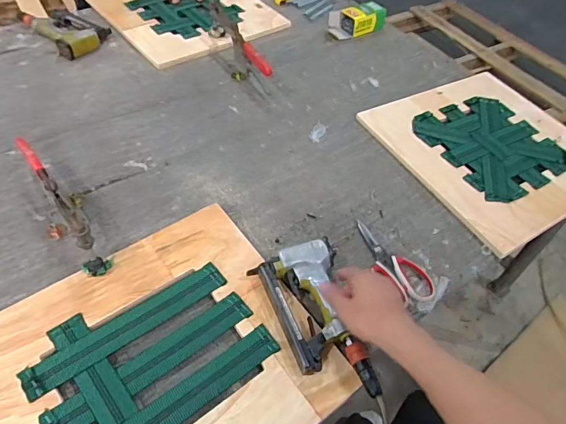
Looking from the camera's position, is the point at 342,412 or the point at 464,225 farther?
the point at 342,412

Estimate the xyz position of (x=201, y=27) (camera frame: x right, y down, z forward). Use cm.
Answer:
(-20.9, -47.9, 116.2)

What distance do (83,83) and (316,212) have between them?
637mm

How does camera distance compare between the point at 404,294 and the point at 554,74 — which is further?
the point at 554,74

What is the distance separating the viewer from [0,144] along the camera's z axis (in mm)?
878

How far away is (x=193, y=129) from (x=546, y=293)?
113.2 centimetres

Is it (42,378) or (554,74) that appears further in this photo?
(554,74)

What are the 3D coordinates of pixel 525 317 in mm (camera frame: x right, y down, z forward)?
(717, 311, 1208)

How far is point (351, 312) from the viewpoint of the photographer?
0.554m

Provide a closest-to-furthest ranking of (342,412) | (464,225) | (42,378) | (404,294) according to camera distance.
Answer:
(42,378)
(404,294)
(464,225)
(342,412)

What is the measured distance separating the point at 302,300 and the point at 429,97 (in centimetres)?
60.9

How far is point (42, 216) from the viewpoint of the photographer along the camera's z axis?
2.538 ft

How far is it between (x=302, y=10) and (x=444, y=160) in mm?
697

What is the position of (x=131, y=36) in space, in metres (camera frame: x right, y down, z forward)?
(-0.381, -0.445, 1.145)

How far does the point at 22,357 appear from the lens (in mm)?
595

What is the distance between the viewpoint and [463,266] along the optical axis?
2.350 ft

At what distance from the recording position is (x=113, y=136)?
91.8 centimetres

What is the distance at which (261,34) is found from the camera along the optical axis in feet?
3.930

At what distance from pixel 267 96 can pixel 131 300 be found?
58.8cm

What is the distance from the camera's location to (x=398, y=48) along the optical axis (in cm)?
114.3

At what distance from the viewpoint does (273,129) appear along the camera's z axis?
0.937 m

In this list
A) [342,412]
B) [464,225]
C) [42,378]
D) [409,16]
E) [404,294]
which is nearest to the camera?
[42,378]

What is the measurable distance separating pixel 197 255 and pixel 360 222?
0.959 feet
